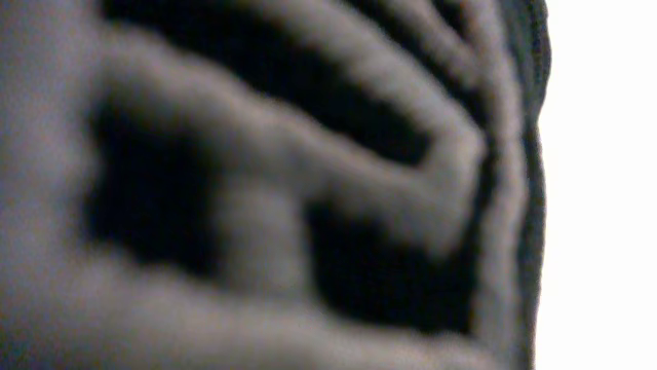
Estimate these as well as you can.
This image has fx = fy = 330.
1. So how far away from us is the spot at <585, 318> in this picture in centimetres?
39.3
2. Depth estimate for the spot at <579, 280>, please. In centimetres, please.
36.0
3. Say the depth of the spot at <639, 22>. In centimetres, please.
33.9
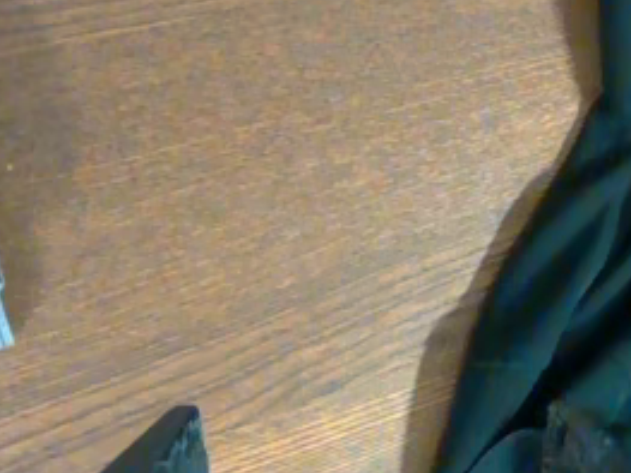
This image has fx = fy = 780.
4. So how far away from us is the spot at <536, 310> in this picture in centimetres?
33.0
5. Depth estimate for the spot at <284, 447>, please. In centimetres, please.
32.6
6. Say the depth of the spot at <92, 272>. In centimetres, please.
32.0
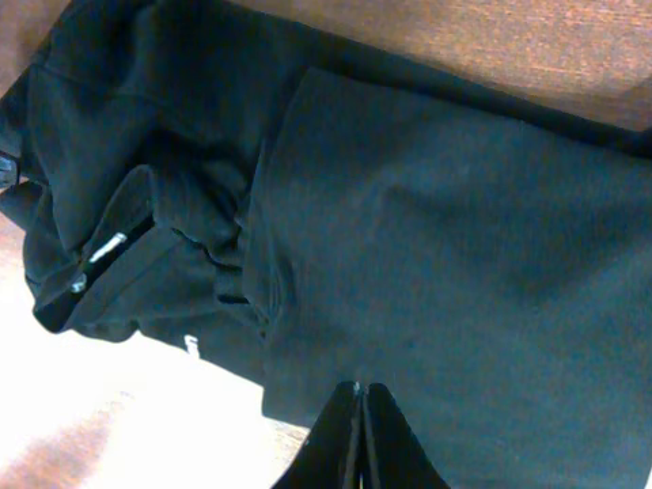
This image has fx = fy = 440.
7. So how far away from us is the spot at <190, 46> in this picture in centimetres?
24.4
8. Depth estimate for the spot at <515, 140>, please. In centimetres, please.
18.5
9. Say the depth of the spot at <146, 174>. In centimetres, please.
22.8
